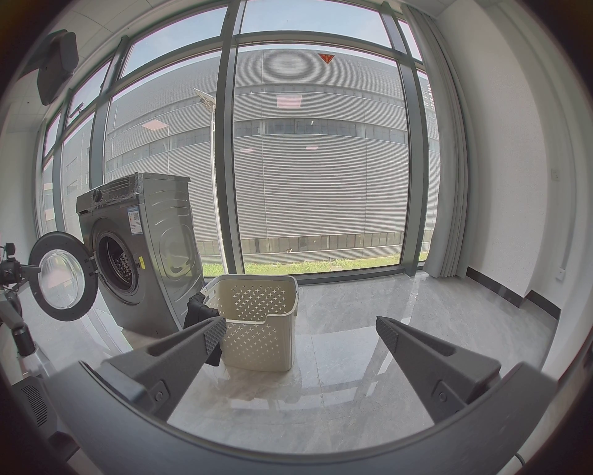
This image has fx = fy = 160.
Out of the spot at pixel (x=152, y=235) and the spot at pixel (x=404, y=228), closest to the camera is the spot at pixel (x=152, y=235).
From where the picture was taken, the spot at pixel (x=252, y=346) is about 50 centimetres away.
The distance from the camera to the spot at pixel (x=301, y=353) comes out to 65 centimetres.
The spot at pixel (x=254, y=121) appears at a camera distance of 94 centimetres.
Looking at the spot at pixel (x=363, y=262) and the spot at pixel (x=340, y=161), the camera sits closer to the spot at pixel (x=340, y=161).
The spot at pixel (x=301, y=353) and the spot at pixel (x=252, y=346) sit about 28 centimetres from each other.
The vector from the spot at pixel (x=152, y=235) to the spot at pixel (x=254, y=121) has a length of 94 centimetres.
